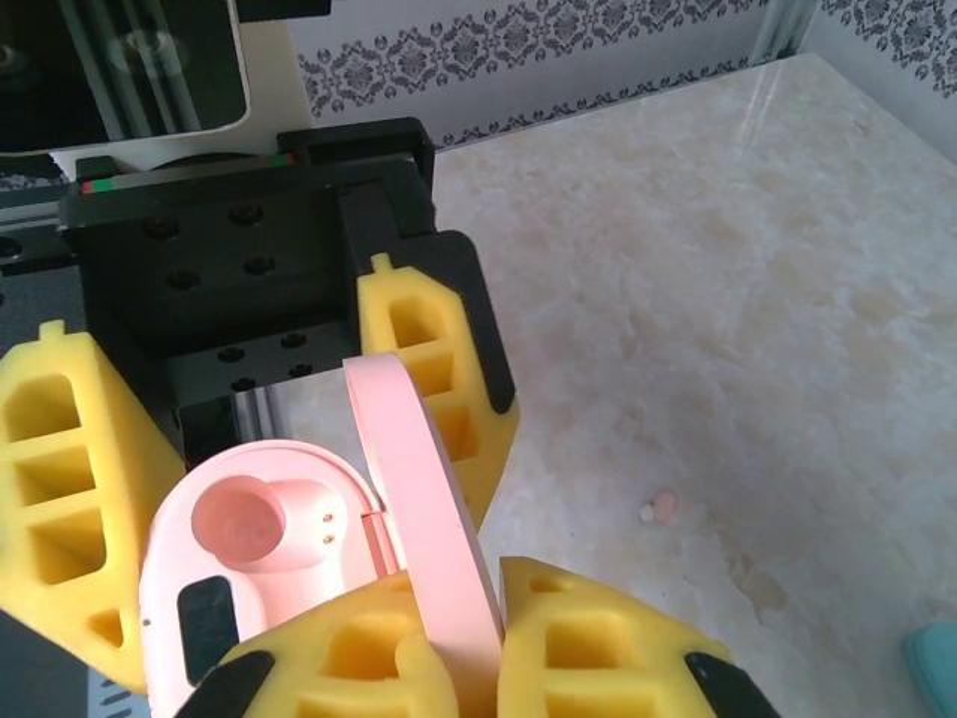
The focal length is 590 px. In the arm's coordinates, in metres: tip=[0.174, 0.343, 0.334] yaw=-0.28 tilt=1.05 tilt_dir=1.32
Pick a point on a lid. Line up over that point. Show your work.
Lid: pixel (426, 510)
Going straight down, the gripper lands at: (482, 587)
Error right in the image ≈ -0.006 m
Error up in the image ≈ 0.002 m
Image right, in the arm's axes = (cos(yaw), sin(yaw)) = (cos(-0.28), sin(-0.28)) = (0.961, -0.276)
Image up, in the arm's axes = (-sin(yaw), cos(yaw)) = (0.276, 0.961)
Move = error right × image right + error up × image up = -0.006 × (0.961, -0.276) + 0.002 × (0.276, 0.961) = (-0.005, 0.004) m
Target = tip + move = (0.174, 0.343) + (-0.005, 0.004) = (0.169, 0.347) m
Length of the move = √((-0.005)² + 0.004²) = 0.006 m
Lined up to begin with (within 0.02 m)? 0.006 < 0.02, so yes
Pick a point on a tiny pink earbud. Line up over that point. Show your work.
Tiny pink earbud: pixel (658, 507)
Going straight down, the gripper lands at: (482, 587)
Error right in the image ≈ 0.113 m
Error up in the image ≈ 0.131 m
Image right, in the arm's axes = (cos(yaw), sin(yaw)) = (cos(-0.28), sin(-0.28)) = (0.961, -0.276)
Image up, in the arm's axes = (-sin(yaw), cos(yaw)) = (0.276, 0.961)
Move = error right × image right + error up × image up = 0.113 × (0.961, -0.276) + 0.131 × (0.276, 0.961) = (0.145, 0.095) m
Target = tip + move = (0.174, 0.343) + (0.145, 0.095) = (0.319, 0.438) m
Length of the move = √(0.145² + 0.095²) = 0.173 m
Lined up to begin with (within 0.02 m)? 0.173 ≥ 0.02, so no
